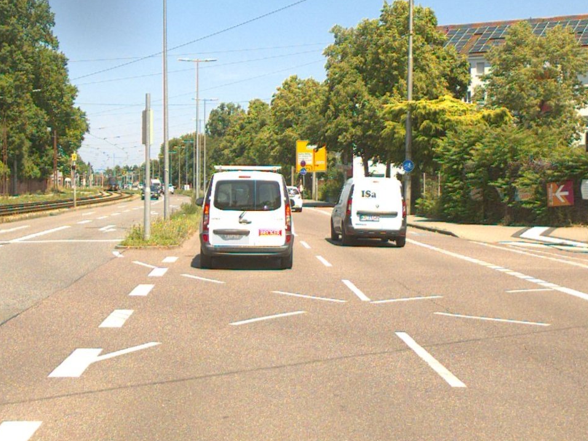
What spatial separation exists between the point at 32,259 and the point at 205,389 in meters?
13.9

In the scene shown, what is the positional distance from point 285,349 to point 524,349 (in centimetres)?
226

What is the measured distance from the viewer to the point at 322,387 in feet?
24.7

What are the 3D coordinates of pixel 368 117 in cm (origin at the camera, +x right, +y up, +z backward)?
(571, 756, -7651)

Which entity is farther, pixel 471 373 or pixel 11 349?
pixel 11 349

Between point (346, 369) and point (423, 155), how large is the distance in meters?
45.1

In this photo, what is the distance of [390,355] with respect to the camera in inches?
359

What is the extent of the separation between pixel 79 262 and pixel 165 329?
30.6ft

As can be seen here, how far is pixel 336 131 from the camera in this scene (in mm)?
78175

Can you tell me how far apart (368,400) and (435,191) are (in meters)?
42.6

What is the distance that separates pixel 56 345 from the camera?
948cm

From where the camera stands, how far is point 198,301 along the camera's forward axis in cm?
1321

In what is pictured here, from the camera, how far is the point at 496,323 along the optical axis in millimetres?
11507

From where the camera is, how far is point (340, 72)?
79280 millimetres

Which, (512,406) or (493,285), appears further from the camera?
(493,285)

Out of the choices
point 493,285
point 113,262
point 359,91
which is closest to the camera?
point 493,285

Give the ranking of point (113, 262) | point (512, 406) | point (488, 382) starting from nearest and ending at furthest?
point (512, 406), point (488, 382), point (113, 262)

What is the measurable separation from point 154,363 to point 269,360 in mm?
991

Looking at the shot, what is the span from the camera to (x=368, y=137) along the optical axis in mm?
77714

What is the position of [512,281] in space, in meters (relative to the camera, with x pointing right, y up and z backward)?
(3.64, -0.96, -16.76)

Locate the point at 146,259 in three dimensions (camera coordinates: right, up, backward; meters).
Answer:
(-3.01, -0.76, -20.21)

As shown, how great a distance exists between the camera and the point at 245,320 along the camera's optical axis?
11.5 metres

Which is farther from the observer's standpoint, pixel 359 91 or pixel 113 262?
pixel 359 91
